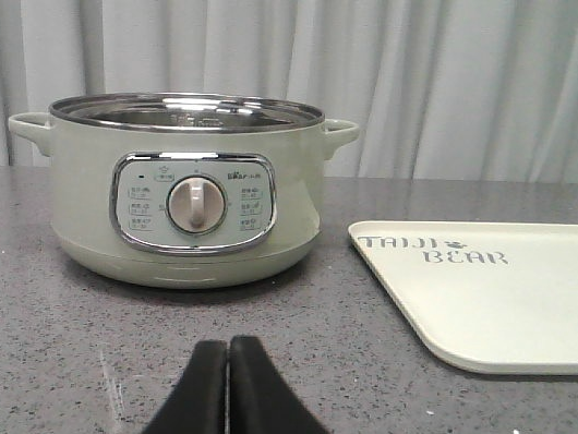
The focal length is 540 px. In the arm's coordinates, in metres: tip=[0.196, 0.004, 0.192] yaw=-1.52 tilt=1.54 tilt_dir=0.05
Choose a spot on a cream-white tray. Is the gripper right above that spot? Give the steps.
Cream-white tray: pixel (490, 293)
Spot straight below the gripper: below the picture
Error right in the picture ≈ 0.225 m
Error up in the picture ≈ 0.281 m
Picture right, in the arm's axes = (cos(yaw), sin(yaw)) = (cos(-1.52), sin(-1.52)) = (0.051, -0.999)
Picture up, in the arm's axes = (-sin(yaw), cos(yaw)) = (0.999, 0.051)
Move = error right × picture right + error up × picture up = 0.225 × (0.051, -0.999) + 0.281 × (0.999, 0.051) = (0.292, -0.210) m
New position = tip + move = (0.196, 0.004) + (0.292, -0.210) = (0.488, -0.206) m
Distance to move = √(0.292² + (-0.210)²) = 0.360 m
Lined up (within 0.02 m)? 0.360 ≥ 0.02, so no
